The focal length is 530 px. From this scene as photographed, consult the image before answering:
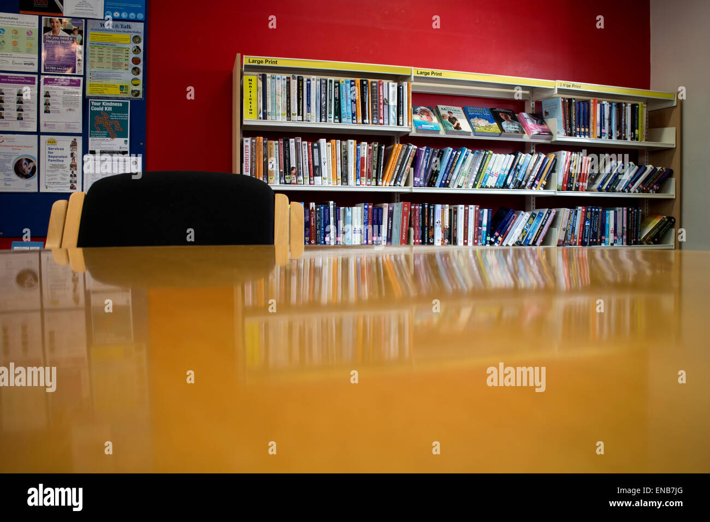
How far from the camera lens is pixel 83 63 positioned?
3.24 m

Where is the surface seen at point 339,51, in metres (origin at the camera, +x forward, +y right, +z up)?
(3.62, -0.11, 1.43)

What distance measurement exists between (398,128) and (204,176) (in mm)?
1976

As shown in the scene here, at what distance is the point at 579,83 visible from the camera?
3754 millimetres

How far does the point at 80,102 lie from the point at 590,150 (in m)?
3.56

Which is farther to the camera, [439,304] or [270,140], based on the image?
[270,140]

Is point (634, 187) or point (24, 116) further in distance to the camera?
point (634, 187)

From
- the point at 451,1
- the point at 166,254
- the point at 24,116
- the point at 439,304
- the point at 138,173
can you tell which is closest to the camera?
the point at 439,304

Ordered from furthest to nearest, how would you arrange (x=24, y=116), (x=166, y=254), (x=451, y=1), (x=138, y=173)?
1. (x=451, y=1)
2. (x=24, y=116)
3. (x=138, y=173)
4. (x=166, y=254)

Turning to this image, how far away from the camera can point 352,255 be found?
0.62 m

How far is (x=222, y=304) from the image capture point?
0.67 feet

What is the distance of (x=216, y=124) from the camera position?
3.41 meters

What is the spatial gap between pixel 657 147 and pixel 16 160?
4392 millimetres

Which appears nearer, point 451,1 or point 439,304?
point 439,304

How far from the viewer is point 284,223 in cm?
148

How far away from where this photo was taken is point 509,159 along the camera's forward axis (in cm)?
358

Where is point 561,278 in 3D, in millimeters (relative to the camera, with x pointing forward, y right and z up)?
(323, 126, -10)

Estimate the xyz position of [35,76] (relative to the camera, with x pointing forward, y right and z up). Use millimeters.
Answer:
(3197, -1929, 1112)

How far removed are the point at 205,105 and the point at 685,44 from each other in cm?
357

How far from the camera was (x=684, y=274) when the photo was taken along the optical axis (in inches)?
13.9

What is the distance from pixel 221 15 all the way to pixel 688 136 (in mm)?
3440

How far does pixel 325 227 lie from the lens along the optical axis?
10.9ft

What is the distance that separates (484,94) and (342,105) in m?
1.17
